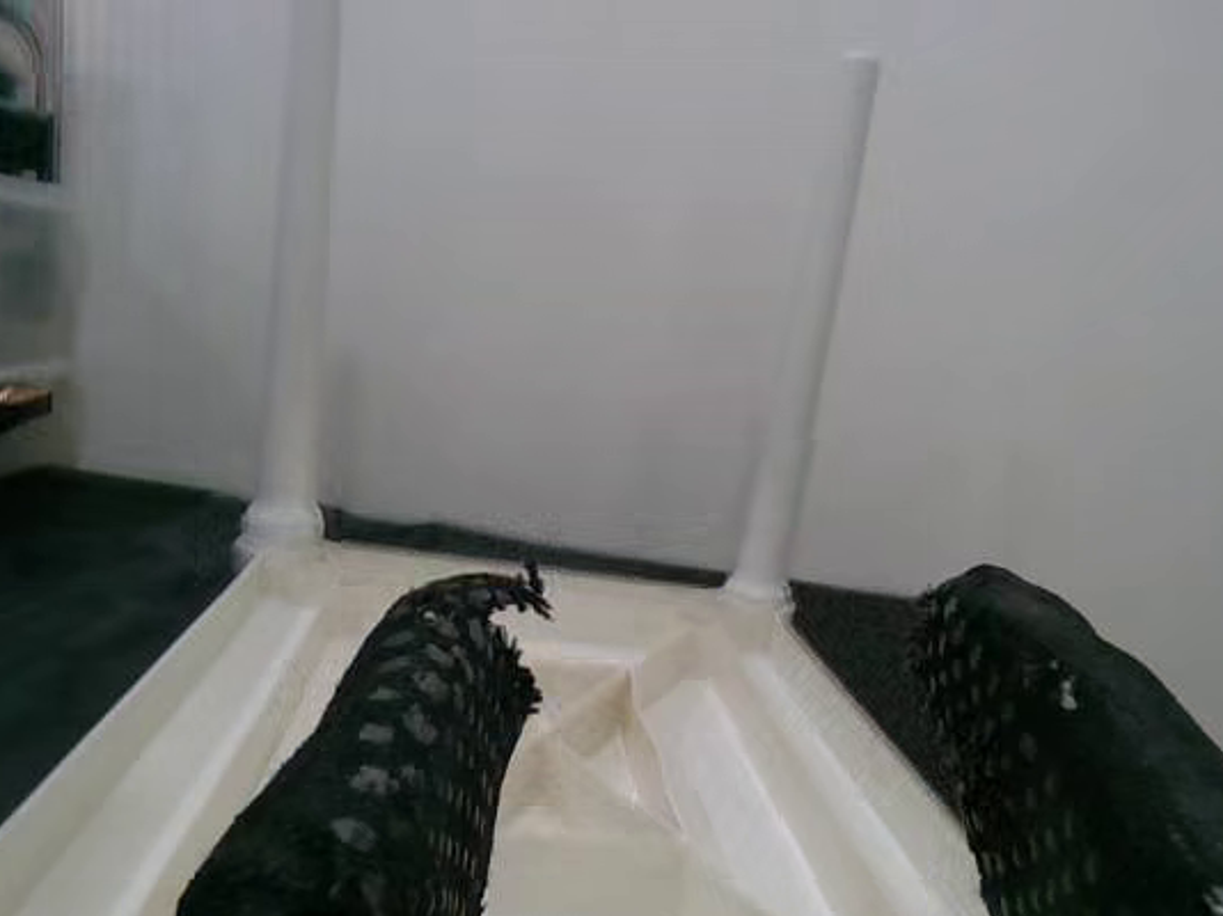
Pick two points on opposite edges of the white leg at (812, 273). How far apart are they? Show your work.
Physical span ≈ 32.7 cm
Edges: (755, 600), (851, 56)
Apparent span = sqrt((851 - 755)^2 + (600 - 56)^2) = 552 px
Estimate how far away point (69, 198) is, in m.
0.639
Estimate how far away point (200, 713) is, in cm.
37.3
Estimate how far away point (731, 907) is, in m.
0.325
